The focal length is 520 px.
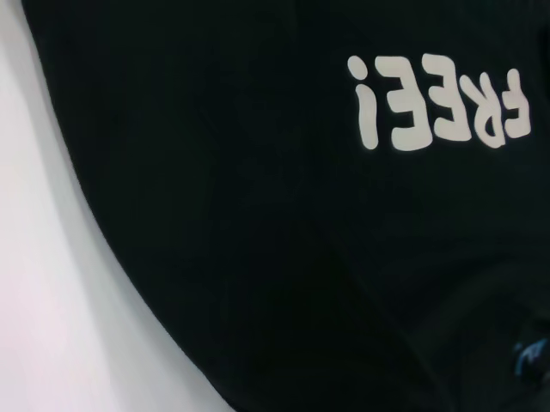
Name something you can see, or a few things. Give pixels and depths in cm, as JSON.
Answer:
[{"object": "shirt", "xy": [258, 239], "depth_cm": 21.1}]

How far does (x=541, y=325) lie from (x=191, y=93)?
23.8cm

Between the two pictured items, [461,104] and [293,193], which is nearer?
[293,193]

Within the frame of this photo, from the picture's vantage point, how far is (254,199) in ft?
0.70

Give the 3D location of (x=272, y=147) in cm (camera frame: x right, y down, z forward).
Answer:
(0.2, -2.7, 22.6)

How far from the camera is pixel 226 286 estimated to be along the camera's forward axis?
0.656 feet

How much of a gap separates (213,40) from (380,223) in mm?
116

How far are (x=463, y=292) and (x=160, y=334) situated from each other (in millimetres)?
169

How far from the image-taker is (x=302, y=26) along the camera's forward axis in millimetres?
255

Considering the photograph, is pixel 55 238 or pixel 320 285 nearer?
pixel 55 238

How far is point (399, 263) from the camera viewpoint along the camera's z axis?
25.9cm

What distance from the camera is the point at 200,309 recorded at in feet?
0.64

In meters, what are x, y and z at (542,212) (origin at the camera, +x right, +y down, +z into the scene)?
(0.178, 0.002, 0.344)

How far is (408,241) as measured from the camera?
26.6 centimetres

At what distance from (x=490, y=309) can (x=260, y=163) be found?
156 mm

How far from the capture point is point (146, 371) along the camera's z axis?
7.08 inches

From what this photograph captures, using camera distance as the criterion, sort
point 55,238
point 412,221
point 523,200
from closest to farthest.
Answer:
point 55,238
point 412,221
point 523,200

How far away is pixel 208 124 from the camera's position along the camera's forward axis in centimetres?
20.9
